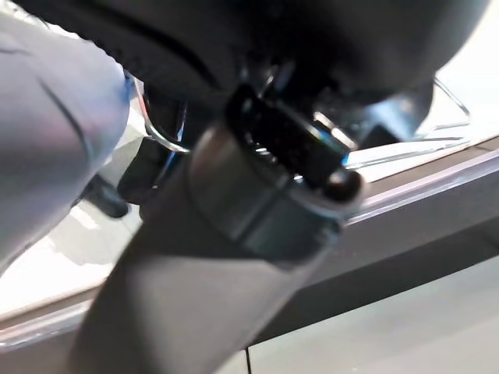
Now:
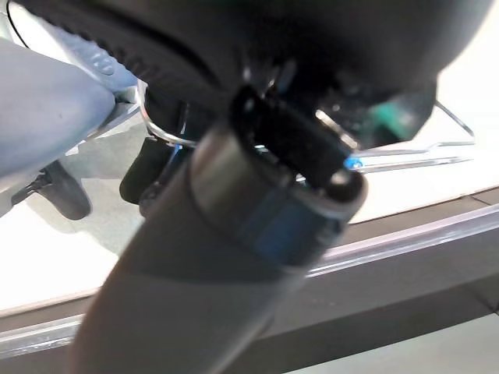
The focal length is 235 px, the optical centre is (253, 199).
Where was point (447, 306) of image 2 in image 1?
[459, 247]
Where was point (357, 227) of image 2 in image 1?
[370, 185]
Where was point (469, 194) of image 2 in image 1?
[474, 144]
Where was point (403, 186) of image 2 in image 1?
[410, 143]
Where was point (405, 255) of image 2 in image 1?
[417, 203]
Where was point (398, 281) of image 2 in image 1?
[412, 227]
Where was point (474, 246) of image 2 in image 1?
[479, 189]
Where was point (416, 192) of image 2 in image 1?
[423, 147]
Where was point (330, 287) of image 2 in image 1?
[351, 238]
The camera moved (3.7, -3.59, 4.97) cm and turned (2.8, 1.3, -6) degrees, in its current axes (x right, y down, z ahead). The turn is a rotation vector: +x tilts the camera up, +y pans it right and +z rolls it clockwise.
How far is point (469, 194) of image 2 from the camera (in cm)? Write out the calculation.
Same point in image 1: (474, 144)
Lens distortion: small
Corrected for the turn = (474, 144) rotated by (-2.8, -1.3, 6) degrees = (466, 179)
Parallax in y = 179 - 194 = -15 px
Pixels from centre = 179 - 199 = -20 px
Depth = (focal length * move down - pixels from centre * move ahead) / parallax = (235 * (-3.59) - (-20) * 4.97) / (-15) = (-843.65 - (-99.4)) / (-15) = -744.25 / (-15) = 49.6 cm
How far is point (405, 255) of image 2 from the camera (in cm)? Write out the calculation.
Same point in image 1: (417, 203)
Lens distortion: small
Corrected for the turn = (417, 203) rotated by (-2.8, -1.3, 6) degrees = (408, 231)
Parallax in y = 231 - 255 = -24 px
Pixels from centre = 231 - 199 = 32 px
Depth = (focal length * move down - pixels from centre * move ahead) / parallax = (235 * (-3.59) - 32 * 4.97) / (-24) = (-843.65 - 159.04) / (-24) = -1002.69 / (-24) = 41.8 cm
